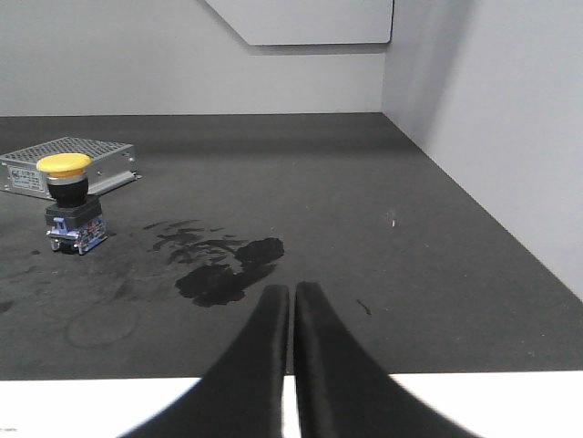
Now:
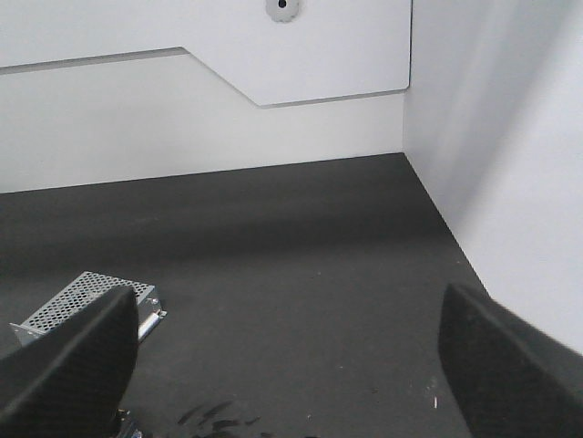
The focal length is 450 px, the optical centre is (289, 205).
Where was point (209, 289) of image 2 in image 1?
[186, 168]
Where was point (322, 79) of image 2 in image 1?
[311, 27]
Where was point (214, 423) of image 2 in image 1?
[179, 229]
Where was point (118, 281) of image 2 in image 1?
[97, 142]
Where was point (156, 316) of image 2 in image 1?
[130, 174]
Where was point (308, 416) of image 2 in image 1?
[271, 228]
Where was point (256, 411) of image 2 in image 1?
[221, 225]
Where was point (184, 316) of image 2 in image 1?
[158, 179]
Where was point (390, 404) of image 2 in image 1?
[350, 224]
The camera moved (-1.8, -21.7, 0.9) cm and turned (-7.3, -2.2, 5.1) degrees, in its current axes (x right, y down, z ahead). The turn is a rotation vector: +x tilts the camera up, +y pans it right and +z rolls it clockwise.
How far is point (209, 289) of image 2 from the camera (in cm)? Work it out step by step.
Same point in image 1: (186, 168)
Lens distortion: small
Without the rotation = (186, 168) rotated by (7.3, 2.2, -5.1) degrees = (197, 119)
Shift in y = 119 − 289 = -170 px
Pixels from centre = 119 − 205 = -86 px
Depth = (focal length × move down − pixels from centre × move ahead) ÷ shift = (450 × (-21.7) − (-86) × 0.9) ÷ (-170) = (-9765 − (-77.4)) ÷ (-170) = -9687.6 ÷ (-170) = 57.0 cm
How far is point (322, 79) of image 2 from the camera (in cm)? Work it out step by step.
Same point in image 1: (311, 27)
Lens distortion: small
Without the rotation = (311, 27) rotated by (7.3, 2.2, -5.1) degrees = (311, -46)
Shift in y = -46 − 79 = -125 px
Pixels from centre = -46 − 205 = -251 px
Depth = (focal length × move down − pixels from centre × move ahead) ÷ shift = (450 × (-21.7) − (-251) × 0.9) ÷ (-125) = (-9765 − (-225.9)) ÷ (-125) = -9539.1 ÷ (-125) = 76.3 cm
